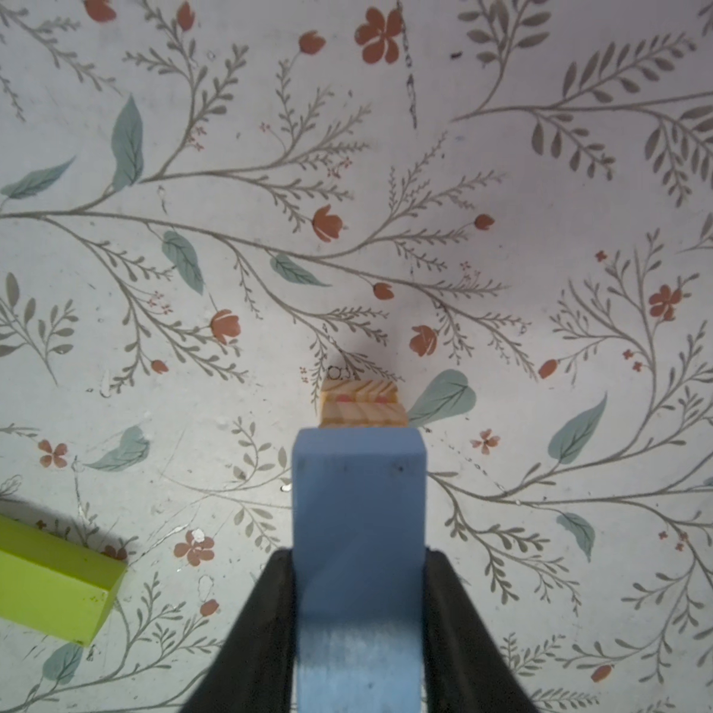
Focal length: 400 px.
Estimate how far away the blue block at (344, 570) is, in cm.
8.5
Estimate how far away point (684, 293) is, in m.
0.158
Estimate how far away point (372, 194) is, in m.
0.146
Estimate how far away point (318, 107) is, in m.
0.139
